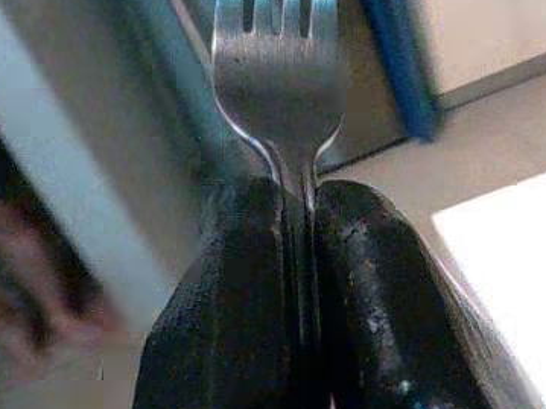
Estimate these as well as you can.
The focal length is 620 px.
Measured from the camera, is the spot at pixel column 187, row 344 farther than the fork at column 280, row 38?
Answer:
No.
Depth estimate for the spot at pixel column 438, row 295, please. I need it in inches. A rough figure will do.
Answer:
About 3 inches.
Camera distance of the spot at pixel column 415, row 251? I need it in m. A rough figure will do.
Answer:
About 0.07 meters.
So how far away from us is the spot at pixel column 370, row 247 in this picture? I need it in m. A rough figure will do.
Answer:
About 0.07 meters.
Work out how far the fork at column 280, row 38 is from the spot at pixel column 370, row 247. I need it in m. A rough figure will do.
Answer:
About 0.06 meters.
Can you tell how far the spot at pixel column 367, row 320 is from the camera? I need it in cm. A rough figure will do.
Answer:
About 7 centimeters.
